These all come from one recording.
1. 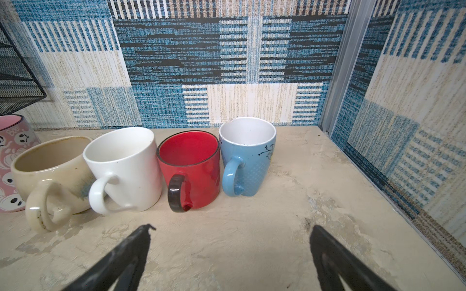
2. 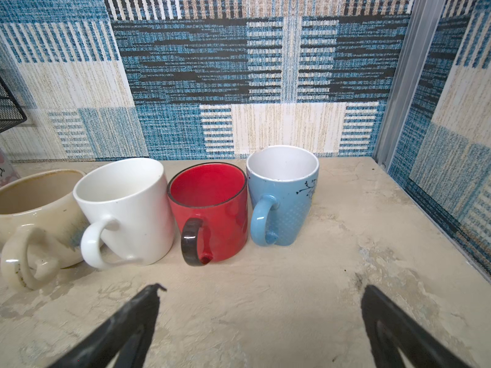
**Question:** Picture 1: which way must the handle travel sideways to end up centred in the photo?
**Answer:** right

